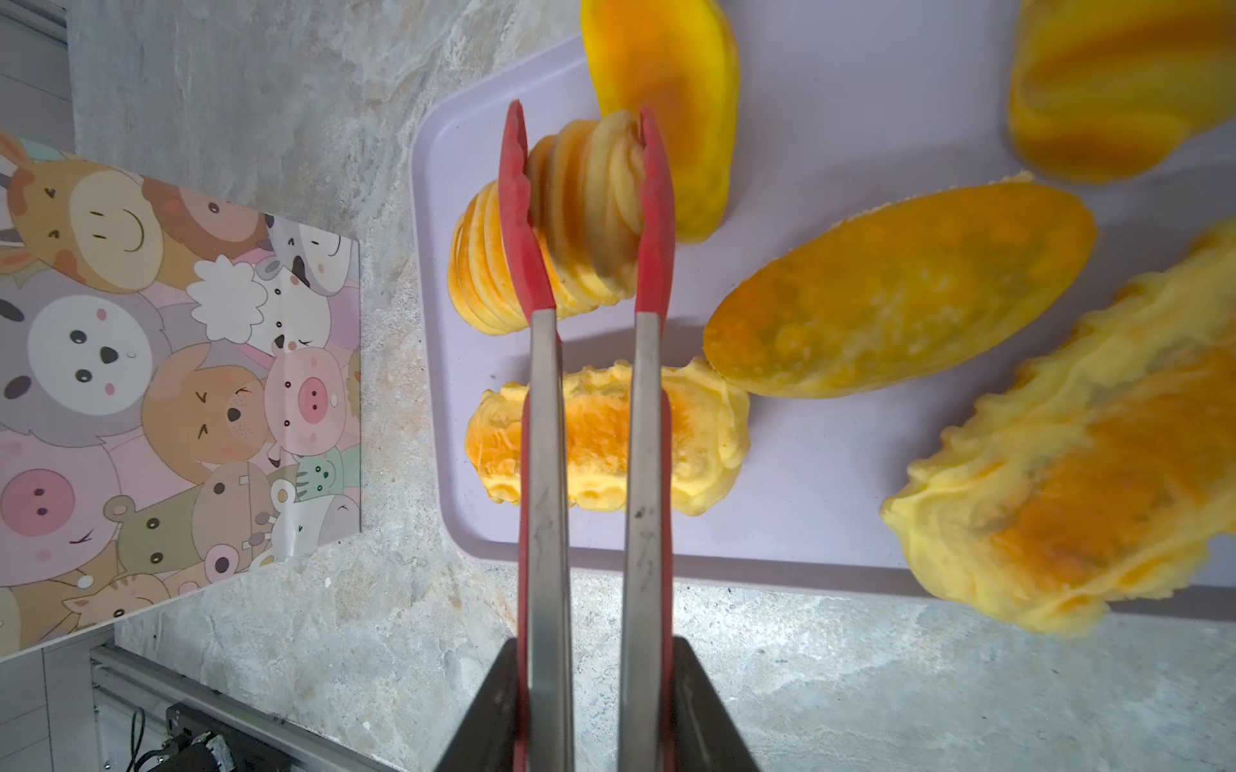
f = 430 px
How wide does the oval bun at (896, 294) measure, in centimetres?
approximately 5.7 centimetres

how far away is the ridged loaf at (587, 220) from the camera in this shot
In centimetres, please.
approximately 12.7 centimetres

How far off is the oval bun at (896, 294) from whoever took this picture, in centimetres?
approximately 14.1 centimetres

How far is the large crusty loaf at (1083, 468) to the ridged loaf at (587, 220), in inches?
approximately 6.5 inches

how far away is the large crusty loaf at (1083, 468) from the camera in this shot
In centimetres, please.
approximately 13.2 centimetres

